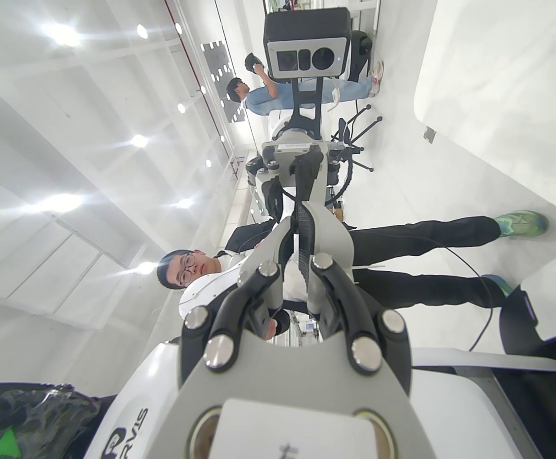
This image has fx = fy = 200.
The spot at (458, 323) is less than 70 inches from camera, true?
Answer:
Yep.
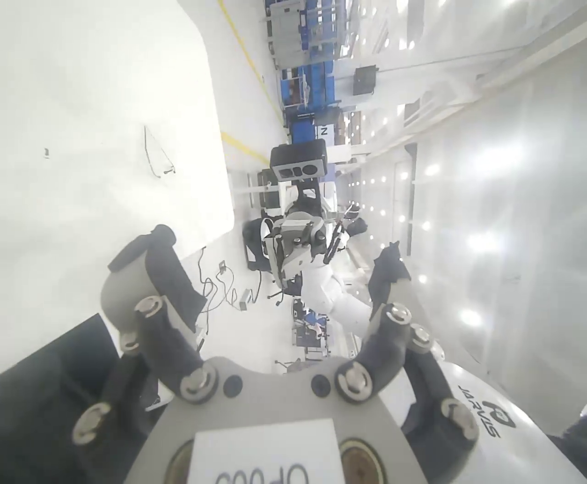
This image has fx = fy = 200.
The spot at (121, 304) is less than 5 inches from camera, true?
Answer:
Yep.
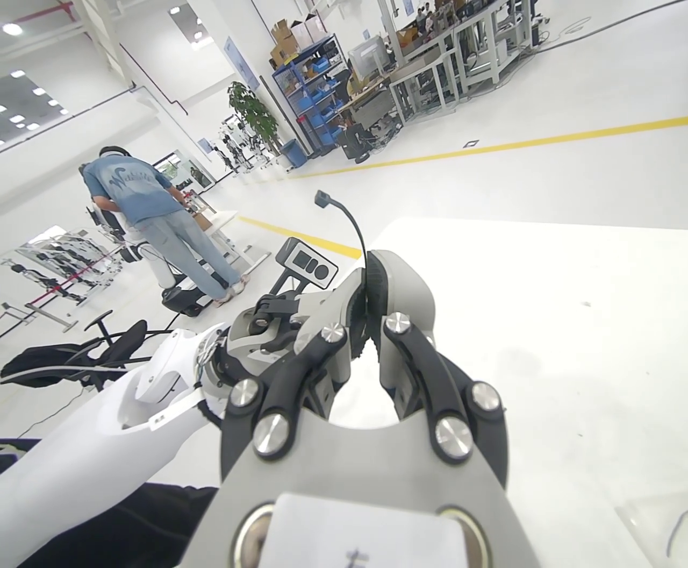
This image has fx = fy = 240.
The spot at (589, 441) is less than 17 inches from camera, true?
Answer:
Yep.
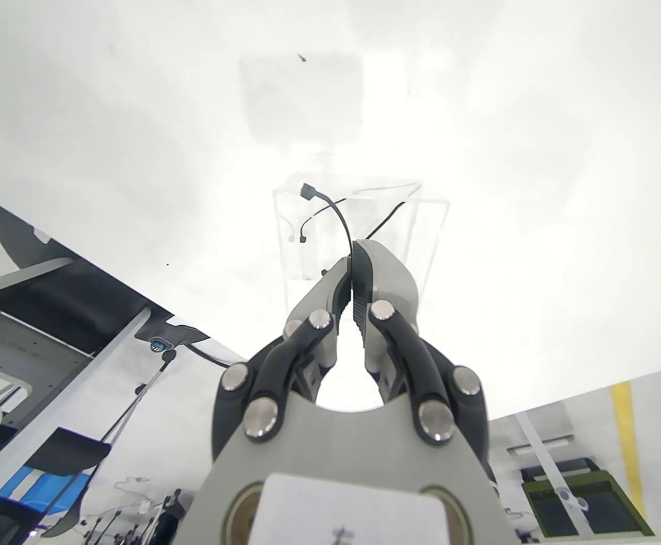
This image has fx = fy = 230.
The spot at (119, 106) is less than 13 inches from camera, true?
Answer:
Yep.
